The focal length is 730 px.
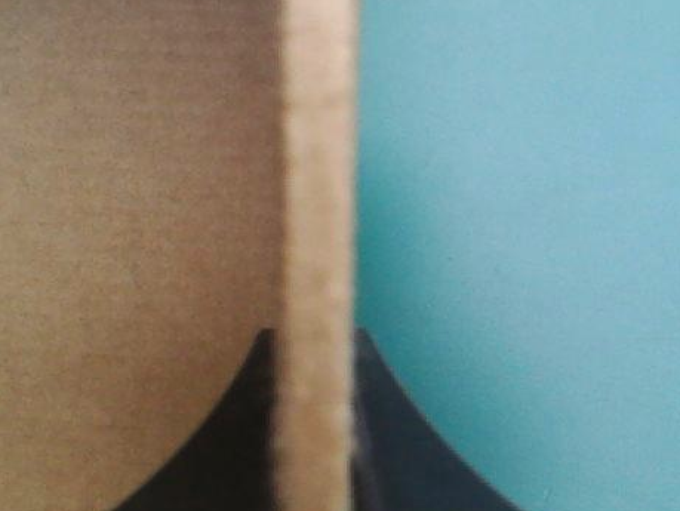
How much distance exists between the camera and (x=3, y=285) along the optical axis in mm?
158

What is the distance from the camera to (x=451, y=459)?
0.085 m

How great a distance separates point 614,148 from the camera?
10.24 inches

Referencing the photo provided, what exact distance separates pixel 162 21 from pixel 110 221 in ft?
0.144

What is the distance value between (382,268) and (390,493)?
191 mm

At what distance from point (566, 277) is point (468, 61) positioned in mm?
86

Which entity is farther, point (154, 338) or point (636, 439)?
point (636, 439)

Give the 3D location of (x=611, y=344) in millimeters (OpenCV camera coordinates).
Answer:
(90, 29, 253)

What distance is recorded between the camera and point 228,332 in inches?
6.33

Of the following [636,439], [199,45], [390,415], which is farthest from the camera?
[636,439]

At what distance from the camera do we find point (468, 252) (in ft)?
0.862

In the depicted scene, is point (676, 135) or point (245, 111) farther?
point (676, 135)

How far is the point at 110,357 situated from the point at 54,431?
21mm

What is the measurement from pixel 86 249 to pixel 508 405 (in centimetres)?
15.7

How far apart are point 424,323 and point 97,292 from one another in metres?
0.133

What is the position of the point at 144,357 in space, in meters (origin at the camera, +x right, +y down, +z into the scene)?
(-0.043, 0.022, 0.161)

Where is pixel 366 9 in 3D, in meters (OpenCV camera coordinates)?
(0.011, -0.096, 0.279)

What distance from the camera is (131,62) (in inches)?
5.87

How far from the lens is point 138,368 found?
16.2 cm

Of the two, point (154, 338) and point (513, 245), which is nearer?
point (154, 338)

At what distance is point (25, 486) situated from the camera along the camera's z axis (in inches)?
6.58

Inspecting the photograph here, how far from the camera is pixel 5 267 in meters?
0.158

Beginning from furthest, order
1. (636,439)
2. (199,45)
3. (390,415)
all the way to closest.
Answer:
(636,439), (199,45), (390,415)
